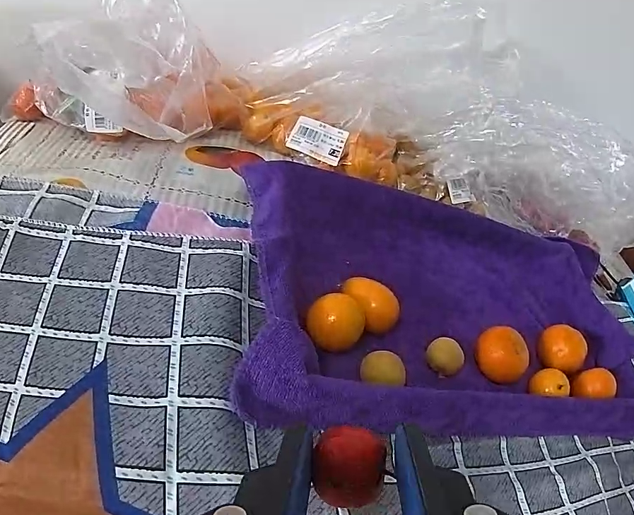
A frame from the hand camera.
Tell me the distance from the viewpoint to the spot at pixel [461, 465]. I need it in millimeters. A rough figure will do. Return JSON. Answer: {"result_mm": 224}
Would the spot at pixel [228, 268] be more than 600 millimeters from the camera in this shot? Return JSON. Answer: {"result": false}
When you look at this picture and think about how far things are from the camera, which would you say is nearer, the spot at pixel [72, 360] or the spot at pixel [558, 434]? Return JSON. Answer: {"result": "spot at pixel [72, 360]"}
